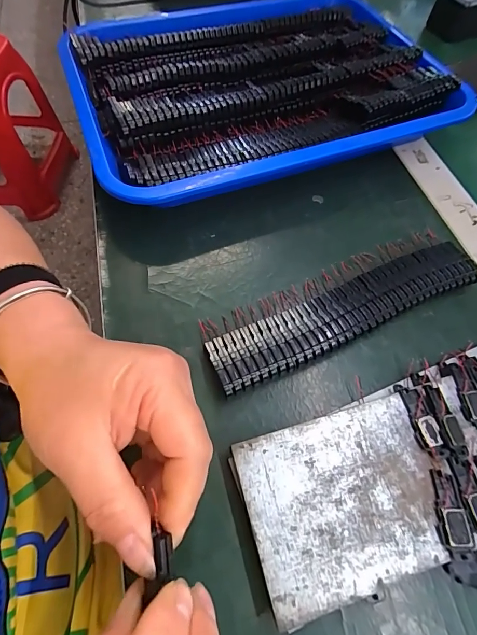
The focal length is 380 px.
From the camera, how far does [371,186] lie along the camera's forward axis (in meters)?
0.34

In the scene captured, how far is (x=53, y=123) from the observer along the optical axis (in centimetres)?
135.3

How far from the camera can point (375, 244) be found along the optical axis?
1.006ft

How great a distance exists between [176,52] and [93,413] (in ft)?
1.20

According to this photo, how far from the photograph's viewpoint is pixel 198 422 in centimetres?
17.3

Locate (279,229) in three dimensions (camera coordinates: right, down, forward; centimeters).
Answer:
(3.5, -7.7, 31.5)

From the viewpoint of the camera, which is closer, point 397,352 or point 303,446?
point 303,446

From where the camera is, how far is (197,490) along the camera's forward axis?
17.2 centimetres

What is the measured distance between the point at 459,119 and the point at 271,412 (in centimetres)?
31.0

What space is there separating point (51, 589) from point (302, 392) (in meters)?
0.18

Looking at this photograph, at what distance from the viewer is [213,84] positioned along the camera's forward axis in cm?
34.2

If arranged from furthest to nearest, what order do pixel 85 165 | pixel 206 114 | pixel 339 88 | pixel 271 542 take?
pixel 85 165 > pixel 339 88 > pixel 206 114 > pixel 271 542

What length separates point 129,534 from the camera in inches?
6.47

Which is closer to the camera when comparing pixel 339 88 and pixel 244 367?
pixel 244 367

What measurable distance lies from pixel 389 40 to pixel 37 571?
1.737 ft

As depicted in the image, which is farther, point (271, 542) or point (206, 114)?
point (206, 114)

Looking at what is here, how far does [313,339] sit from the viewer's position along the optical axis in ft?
0.85

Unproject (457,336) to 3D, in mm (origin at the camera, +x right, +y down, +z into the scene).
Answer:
(159, 11, 284)

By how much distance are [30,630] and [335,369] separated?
22.0 cm

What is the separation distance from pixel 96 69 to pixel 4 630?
1.373ft

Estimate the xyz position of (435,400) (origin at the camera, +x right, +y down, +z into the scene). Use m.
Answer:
(0.118, 0.047, 0.241)

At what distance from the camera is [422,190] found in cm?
34.4

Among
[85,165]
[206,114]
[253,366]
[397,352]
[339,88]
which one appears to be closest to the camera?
[253,366]
